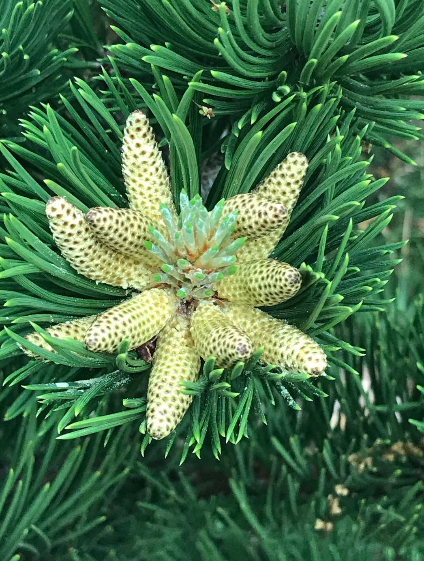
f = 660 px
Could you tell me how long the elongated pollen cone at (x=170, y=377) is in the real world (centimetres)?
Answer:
Around 2 cm, longest side.
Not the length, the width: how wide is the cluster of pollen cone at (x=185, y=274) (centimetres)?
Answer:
Around 6 cm, I'd say.
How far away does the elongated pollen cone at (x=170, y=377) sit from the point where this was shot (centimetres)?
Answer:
Somewhere near 12 cm.
